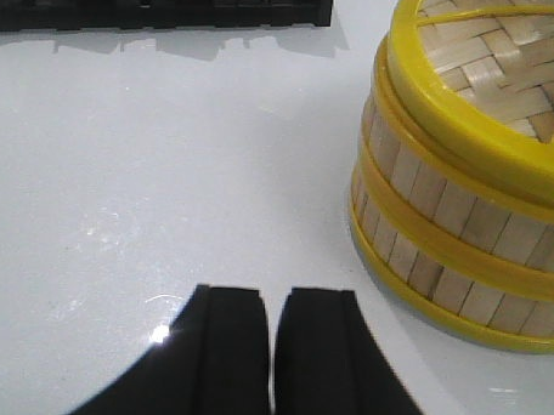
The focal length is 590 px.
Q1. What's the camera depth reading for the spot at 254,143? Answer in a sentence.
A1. The spot at 254,143 has a depth from the camera of 493 millimetres.

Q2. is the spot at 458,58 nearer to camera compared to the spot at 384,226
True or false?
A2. True.

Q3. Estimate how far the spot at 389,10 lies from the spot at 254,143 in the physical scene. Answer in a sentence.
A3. The distance from the spot at 254,143 to the spot at 389,10 is 263 millimetres.

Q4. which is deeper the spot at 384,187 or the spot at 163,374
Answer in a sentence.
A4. Depth comparison of the spot at 384,187 and the spot at 163,374: the farther is the spot at 384,187.

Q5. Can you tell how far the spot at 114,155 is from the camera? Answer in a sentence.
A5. In camera coordinates, the spot at 114,155 has a depth of 474 millimetres.

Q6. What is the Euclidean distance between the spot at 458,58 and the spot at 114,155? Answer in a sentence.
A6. The segment joining the spot at 458,58 and the spot at 114,155 has a length of 275 millimetres.

